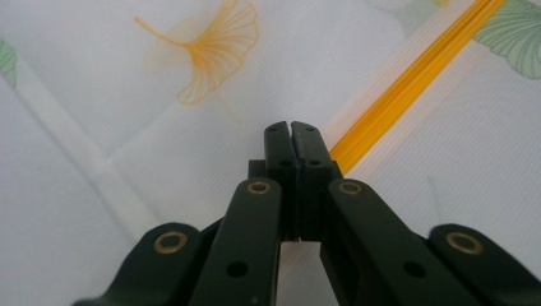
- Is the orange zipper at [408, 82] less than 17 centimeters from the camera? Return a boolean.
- true
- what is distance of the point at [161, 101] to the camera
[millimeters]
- 121 millimeters from the camera.
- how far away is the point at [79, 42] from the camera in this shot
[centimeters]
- I'd estimate 12.9 centimeters.
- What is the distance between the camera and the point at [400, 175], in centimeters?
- It's 11.1 centimeters away.
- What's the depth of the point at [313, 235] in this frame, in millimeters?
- Looks like 81 millimeters.
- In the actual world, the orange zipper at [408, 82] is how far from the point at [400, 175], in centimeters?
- Close to 4.2 centimeters.
